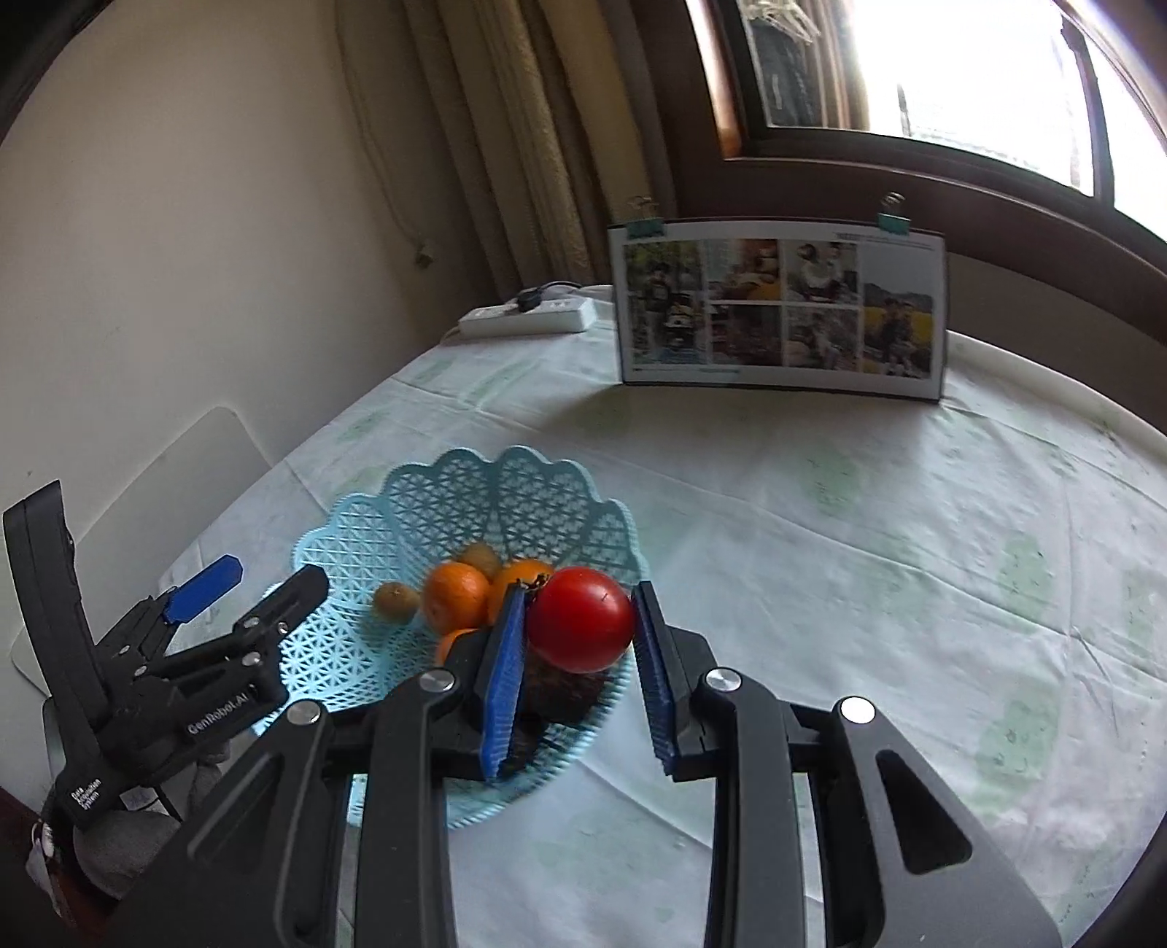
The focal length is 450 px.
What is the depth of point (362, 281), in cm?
73.1
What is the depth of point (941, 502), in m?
0.222
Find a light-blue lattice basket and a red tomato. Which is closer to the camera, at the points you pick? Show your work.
Light-blue lattice basket: pixel (540, 508), depth ~ 25.9 cm
Red tomato: pixel (581, 620), depth ~ 10.8 cm
Depths: 10.8 < 25.9
Answer: red tomato
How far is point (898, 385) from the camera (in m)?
0.301
